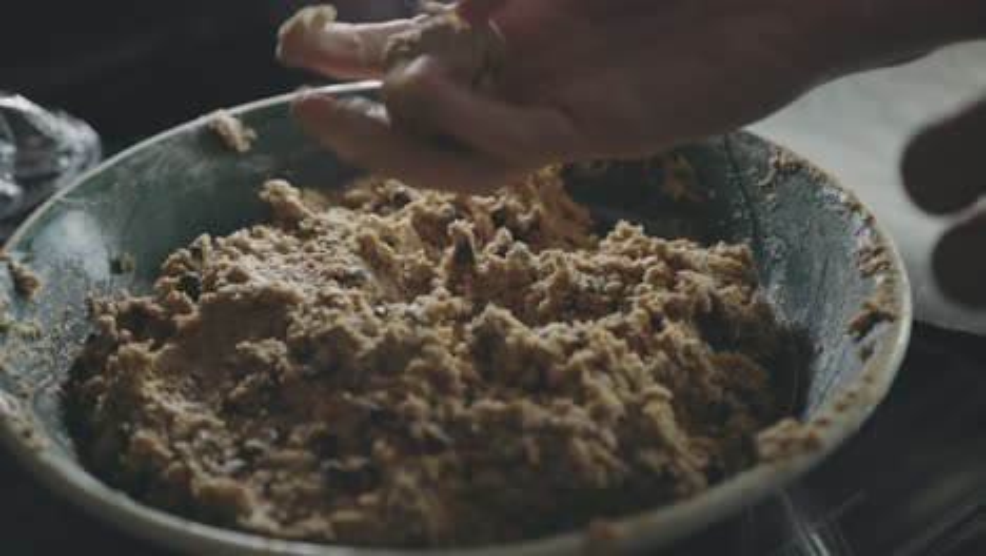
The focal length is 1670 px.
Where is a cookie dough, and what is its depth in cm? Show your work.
Position in the image: (428, 371)
Opposite edges: (74, 384), (776, 352)
Apparent size = √((776 − 74)² + (384 − 352)²) = 703 px
Actual size ≈ 22.0 cm
Depth = focal length × actual size ÷ apparent size = 1670 × 22.0 ÷ 703 = 52.3 cm
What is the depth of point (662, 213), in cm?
64.9
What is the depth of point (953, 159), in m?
0.504
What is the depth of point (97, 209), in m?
0.609
